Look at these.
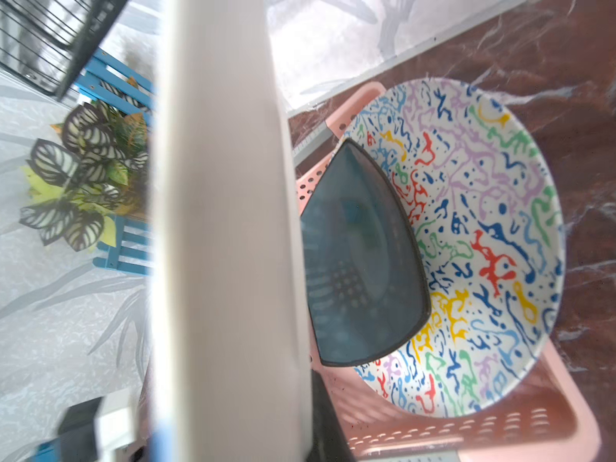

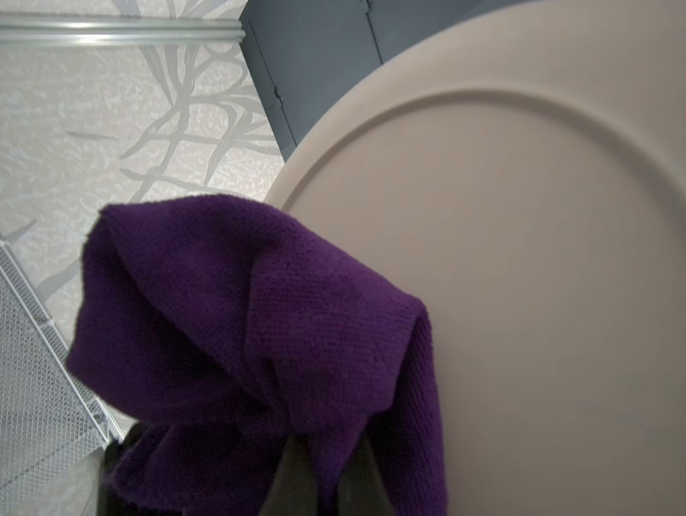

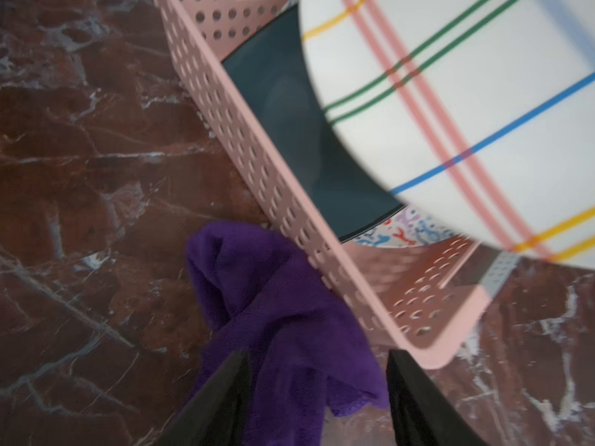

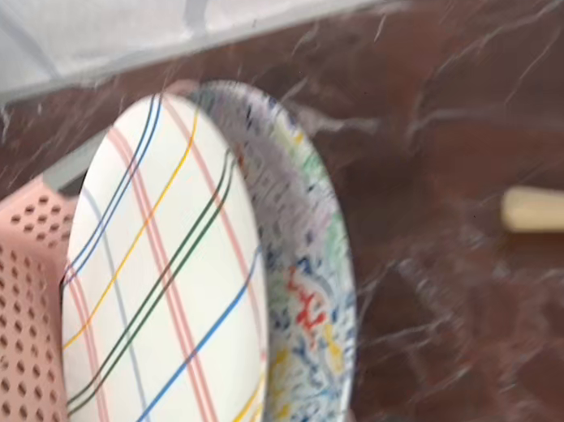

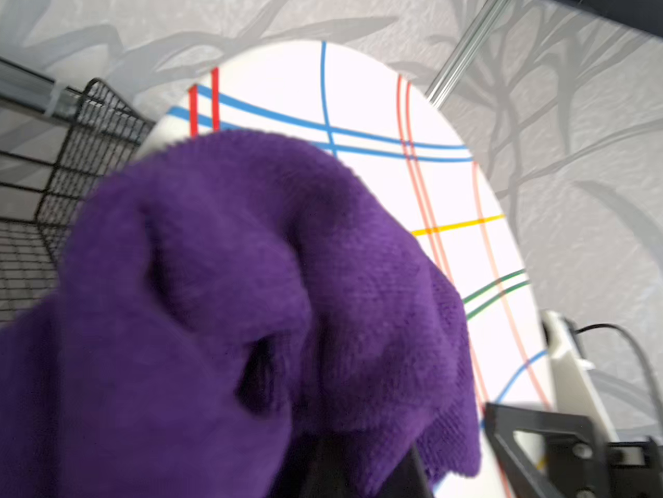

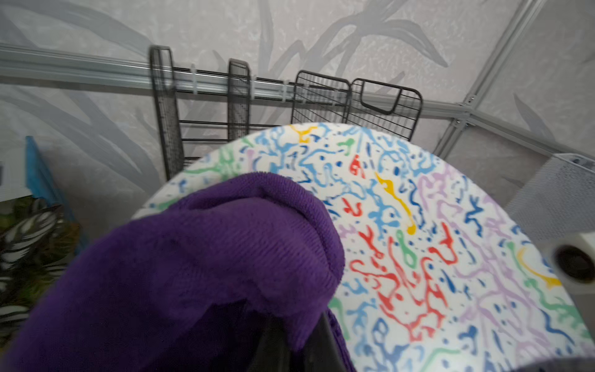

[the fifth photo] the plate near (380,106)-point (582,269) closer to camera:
The plate near (380,106).
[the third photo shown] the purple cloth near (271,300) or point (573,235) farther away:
The purple cloth near (271,300).
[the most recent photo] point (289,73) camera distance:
16.1 in.
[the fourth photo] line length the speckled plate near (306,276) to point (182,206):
3.5 in.
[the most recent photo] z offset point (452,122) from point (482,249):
20.3 in.
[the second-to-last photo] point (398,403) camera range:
2.7 in.
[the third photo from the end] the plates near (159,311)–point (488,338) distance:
7.4 in.
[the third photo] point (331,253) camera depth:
4.9 in.
